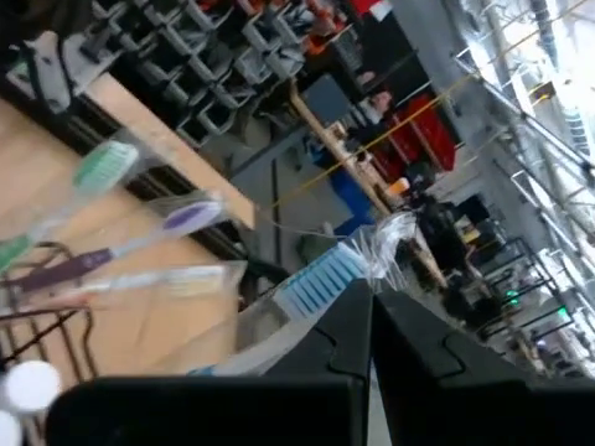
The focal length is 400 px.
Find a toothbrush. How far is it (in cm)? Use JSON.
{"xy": [187, 218], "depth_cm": 21.1}
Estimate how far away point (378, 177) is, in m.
2.69
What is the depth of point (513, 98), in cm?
428.1
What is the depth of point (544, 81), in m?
4.08
